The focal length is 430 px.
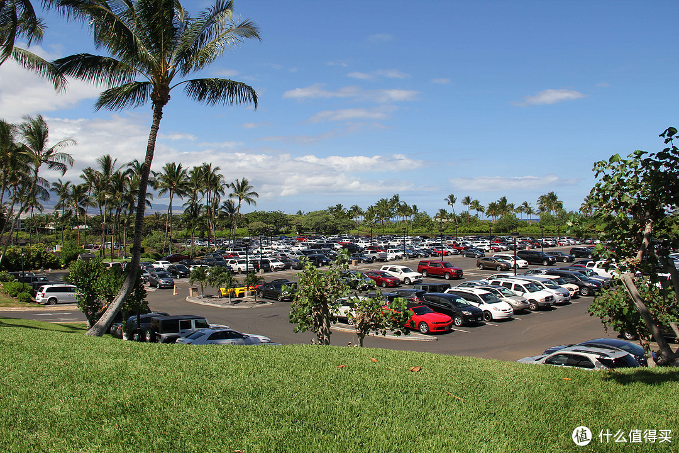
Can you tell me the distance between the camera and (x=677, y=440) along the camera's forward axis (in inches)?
171

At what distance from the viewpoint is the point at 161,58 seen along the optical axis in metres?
13.6

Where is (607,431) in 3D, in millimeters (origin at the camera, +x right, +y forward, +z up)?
(2812, 4516, -2153)

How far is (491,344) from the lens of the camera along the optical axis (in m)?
17.2

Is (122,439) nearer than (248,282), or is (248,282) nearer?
(122,439)

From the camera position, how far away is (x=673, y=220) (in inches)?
220

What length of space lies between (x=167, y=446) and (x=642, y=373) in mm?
6880

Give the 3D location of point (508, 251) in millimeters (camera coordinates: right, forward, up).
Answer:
(25506, 64812, -3833)

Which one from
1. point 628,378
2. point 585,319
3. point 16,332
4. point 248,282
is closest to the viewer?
point 628,378

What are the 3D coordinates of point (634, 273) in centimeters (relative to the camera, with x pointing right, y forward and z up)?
(425, 621, -68)

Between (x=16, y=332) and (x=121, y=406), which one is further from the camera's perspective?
(x=16, y=332)

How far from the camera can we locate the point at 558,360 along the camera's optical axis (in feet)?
33.9

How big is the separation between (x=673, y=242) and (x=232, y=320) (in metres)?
21.2

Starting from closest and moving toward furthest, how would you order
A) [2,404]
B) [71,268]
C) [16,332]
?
1. [2,404]
2. [16,332]
3. [71,268]

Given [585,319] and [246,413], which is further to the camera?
[585,319]

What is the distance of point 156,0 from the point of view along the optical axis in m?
13.3

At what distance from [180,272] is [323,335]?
37.6m

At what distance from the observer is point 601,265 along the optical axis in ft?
19.9

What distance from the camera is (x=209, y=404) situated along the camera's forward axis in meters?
4.91

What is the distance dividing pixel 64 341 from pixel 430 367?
775 cm

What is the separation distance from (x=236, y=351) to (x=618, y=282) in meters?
6.57

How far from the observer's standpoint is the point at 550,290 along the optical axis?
25344 mm

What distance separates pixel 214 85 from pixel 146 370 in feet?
34.9
